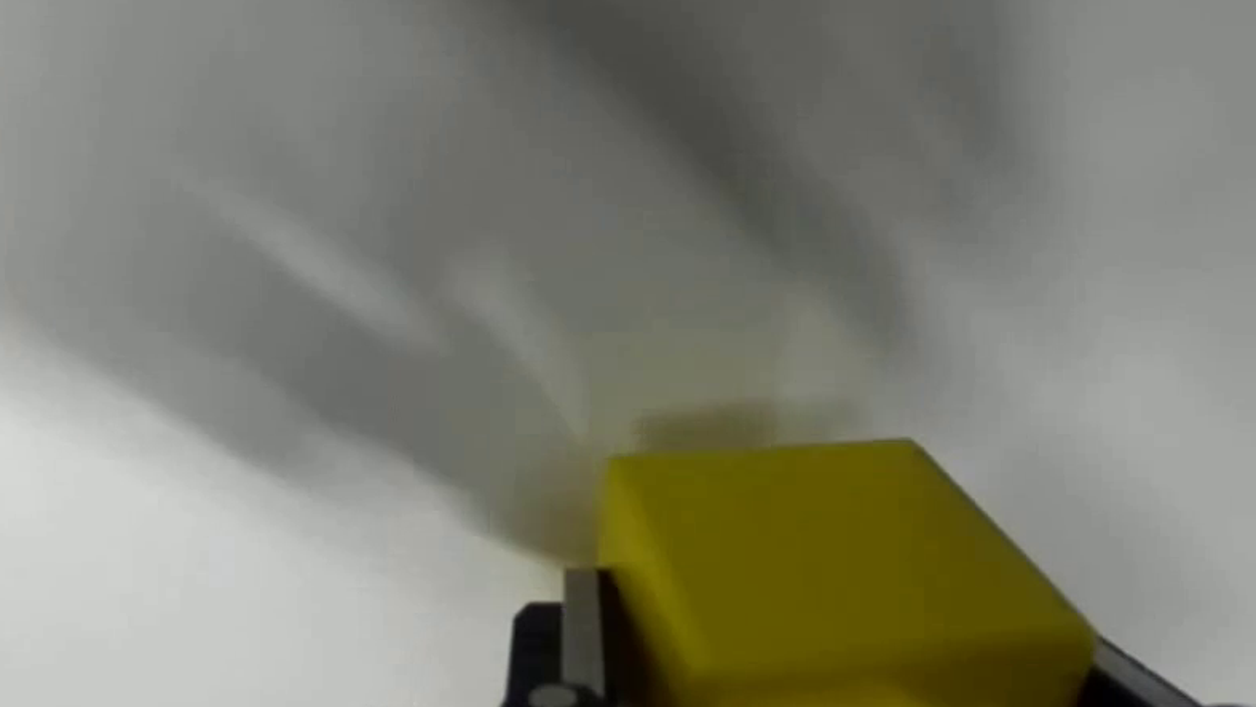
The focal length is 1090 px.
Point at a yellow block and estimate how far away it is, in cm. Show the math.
Pixel: (872, 651)
Edge pixels: (652, 681), (1092, 656)
Size in pixels = √((1092 - 652)² + (681 - 656)²) = 441 px
True size ≈ 5.6 cm
Distance = focal length · true size / size in pixels = 1090 · 5.6 / 441 = 13.8 cm
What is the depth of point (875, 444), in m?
0.176
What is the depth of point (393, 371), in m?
0.153
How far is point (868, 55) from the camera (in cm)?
15.6
